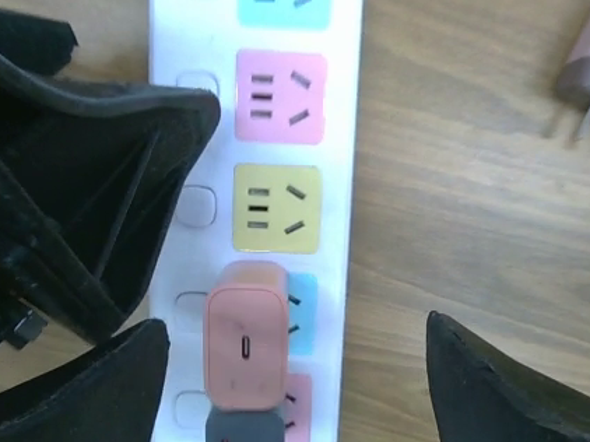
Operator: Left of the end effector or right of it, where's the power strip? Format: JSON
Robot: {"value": "left"}
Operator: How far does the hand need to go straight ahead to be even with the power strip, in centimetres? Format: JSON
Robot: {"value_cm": 11.5}
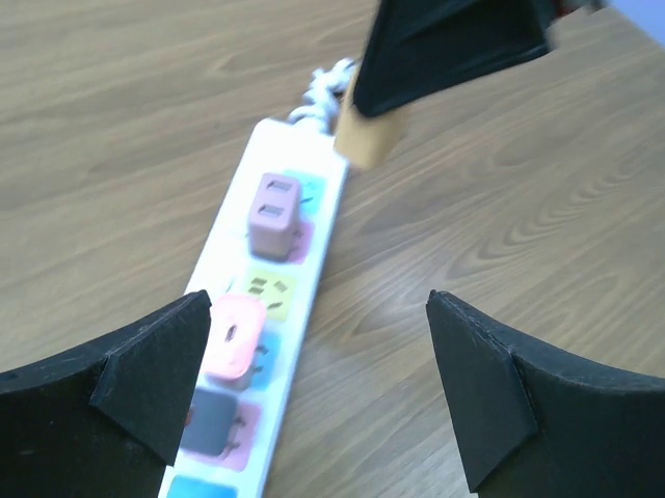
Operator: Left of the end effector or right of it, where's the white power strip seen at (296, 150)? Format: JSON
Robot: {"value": "left"}
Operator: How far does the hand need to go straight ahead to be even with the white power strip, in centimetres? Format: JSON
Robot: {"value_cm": 18.0}
